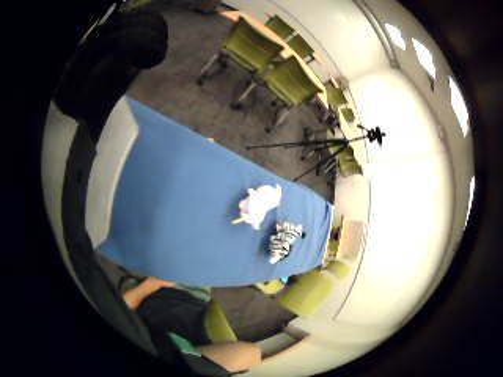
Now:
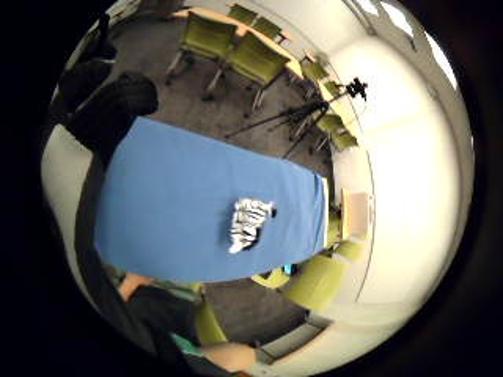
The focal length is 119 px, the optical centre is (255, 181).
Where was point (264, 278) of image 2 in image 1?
[264, 285]
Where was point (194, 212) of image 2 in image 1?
[244, 230]
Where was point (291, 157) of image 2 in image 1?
[300, 176]
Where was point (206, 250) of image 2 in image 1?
[247, 260]
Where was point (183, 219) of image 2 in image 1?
[235, 235]
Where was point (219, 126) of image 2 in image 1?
[242, 136]
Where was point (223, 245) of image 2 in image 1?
[261, 257]
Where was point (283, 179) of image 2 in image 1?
[305, 207]
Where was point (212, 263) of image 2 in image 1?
[248, 270]
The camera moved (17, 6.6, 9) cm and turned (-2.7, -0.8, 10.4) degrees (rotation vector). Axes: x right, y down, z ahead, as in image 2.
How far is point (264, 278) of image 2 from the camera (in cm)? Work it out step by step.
Match in image 1: (264, 285)
Lens distortion: too large to triangulate
Depth by eye ≈ 75.2 cm
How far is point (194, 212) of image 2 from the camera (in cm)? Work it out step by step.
Match in image 1: (244, 230)
Lens distortion: too large to triangulate
Depth by eye ≈ 30.6 cm
